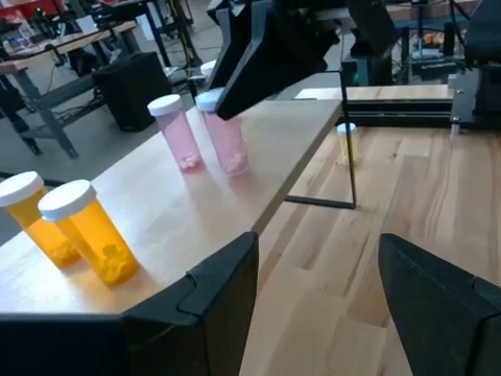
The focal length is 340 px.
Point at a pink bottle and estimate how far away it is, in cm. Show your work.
Position in the image: (165, 108)
Edges: (162, 97), (188, 171)
Apparent span = sqrt((188 - 162)^2 + (171 - 97)^2) = 78 px
Actual span: about 6.6 cm
Depth = focal length * actual span / apparent span = 340 * 6.6 / 78 = 28.8 cm
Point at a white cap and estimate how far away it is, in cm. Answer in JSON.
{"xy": [70, 197], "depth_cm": 17.0}
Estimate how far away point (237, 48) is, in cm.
25.1
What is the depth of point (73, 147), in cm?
298.2
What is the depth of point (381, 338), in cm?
29.4
